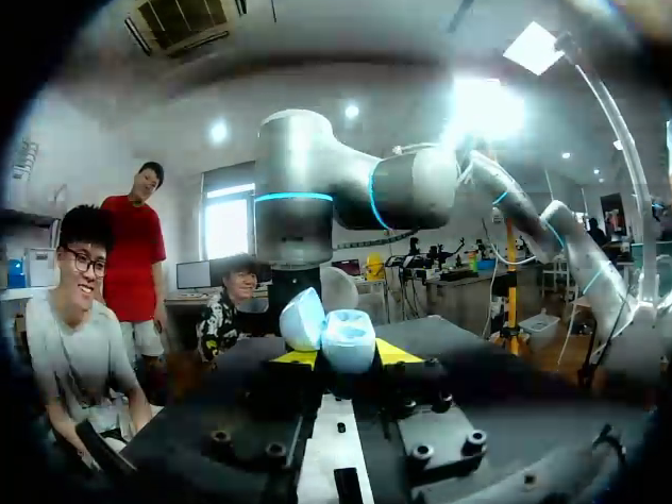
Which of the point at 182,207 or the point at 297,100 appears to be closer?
the point at 297,100

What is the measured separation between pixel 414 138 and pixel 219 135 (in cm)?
237.0

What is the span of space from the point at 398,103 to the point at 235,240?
2576 millimetres

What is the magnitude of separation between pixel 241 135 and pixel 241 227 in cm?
121.0

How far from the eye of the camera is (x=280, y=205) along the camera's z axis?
228 mm

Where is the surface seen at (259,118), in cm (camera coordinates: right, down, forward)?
(-79.8, -137.6, 192.2)

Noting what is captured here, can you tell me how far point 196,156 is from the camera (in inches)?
90.28

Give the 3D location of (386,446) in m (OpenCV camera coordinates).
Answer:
(0.056, 0.230, 0.185)

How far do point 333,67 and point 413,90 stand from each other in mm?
811

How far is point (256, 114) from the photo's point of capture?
1.842 metres

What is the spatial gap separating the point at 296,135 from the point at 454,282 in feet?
4.951

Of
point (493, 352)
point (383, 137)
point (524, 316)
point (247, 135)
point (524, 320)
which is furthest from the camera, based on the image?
point (383, 137)

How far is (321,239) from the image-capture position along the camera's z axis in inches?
9.71

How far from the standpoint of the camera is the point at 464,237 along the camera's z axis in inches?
104.88

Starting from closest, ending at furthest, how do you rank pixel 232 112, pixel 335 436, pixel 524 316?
pixel 335 436, pixel 524 316, pixel 232 112

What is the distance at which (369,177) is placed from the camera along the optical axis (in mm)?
242

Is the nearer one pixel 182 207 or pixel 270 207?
pixel 270 207

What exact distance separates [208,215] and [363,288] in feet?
7.739

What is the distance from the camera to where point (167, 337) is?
1.954m

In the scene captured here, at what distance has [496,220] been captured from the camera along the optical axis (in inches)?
32.25

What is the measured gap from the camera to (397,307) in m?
2.375

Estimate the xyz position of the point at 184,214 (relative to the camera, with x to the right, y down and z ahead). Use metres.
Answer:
(-2.220, -0.560, 2.699)

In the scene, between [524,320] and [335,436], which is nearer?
[335,436]
